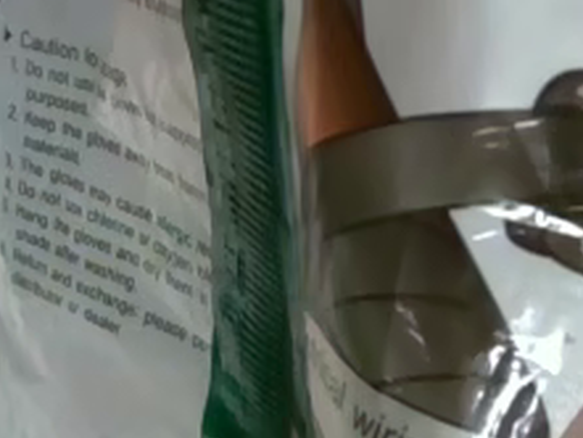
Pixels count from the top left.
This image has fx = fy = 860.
How far away does the point at [383, 405] sit from the point where this was shot, in cm? Number only.
Answer: 6.9
How far away does the package near [581, 56] sit from the point where this was shot, in cm? Number only.
Answer: 6.6
How far away does the point at [433, 360] sit from the point where this was shot, in cm? Number only.
Answer: 6.7
How far away does the point at [402, 281] sit from the point where this was shot, in cm? Number only.
Answer: 6.8
How far away does the point at [389, 283] sit from the point where this was shot, in cm? Number only.
Answer: 6.8
How far away does the point at [468, 275] sit from the point where this was shot, in cm? Number only.
Answer: 6.7
Tell me how far it is between the package near [581, 56] and the point at [389, 283]. (in cm) Number only.
Answer: 2.4
